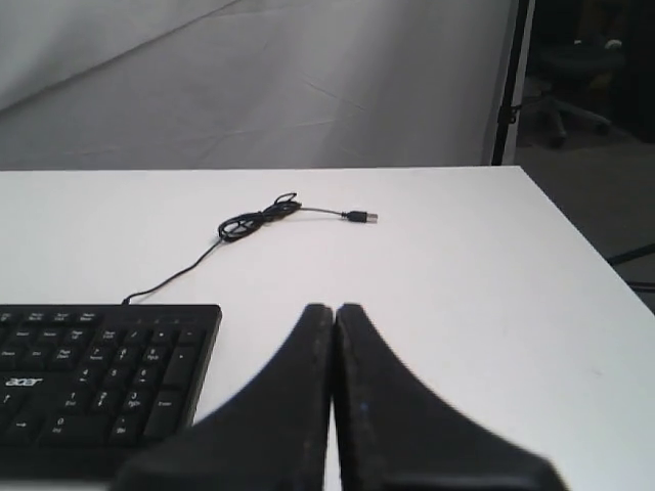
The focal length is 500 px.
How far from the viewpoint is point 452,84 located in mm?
1003

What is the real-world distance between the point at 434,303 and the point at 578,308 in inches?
4.50

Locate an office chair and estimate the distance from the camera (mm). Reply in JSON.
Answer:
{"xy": [573, 72], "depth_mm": 2404}

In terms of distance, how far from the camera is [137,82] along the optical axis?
1.007 m

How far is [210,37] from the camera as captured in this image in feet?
3.163

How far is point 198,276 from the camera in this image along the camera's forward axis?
17.35 inches

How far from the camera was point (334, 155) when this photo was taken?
1039 millimetres

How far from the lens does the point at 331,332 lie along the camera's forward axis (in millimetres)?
99

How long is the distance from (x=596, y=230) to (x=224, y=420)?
1941mm

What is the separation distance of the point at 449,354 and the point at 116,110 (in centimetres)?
90.4

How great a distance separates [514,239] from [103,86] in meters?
0.863

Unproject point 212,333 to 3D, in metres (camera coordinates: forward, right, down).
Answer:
(0.349, -0.079, 0.075)

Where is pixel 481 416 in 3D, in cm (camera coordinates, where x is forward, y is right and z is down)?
(31.5, 9.6, 11.8)

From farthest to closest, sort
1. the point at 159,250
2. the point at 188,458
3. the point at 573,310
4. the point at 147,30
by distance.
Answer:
1. the point at 147,30
2. the point at 159,250
3. the point at 573,310
4. the point at 188,458

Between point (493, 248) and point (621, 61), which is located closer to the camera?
point (493, 248)

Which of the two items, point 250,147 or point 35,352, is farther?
point 250,147

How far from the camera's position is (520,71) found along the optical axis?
0.995 meters

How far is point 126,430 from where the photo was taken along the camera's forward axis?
27.8 centimetres
